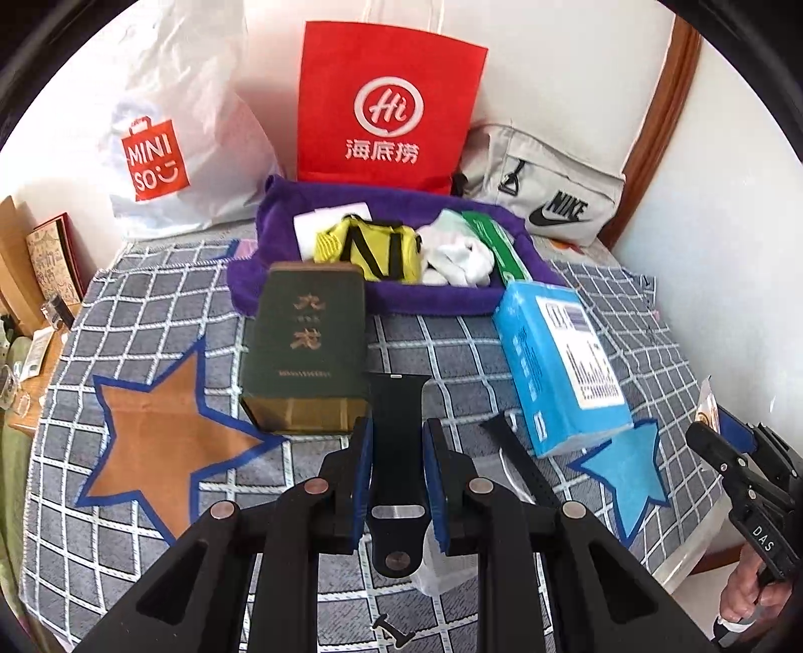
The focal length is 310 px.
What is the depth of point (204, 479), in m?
0.172
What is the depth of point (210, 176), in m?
0.257
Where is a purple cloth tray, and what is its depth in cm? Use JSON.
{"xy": [281, 223], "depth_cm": 31.3}
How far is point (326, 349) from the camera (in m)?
0.185
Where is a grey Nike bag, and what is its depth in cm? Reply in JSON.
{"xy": [546, 191], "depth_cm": 40.1}
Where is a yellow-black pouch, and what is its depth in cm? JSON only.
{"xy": [371, 246], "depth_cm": 29.7}
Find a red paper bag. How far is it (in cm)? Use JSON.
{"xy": [386, 101], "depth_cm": 28.9}
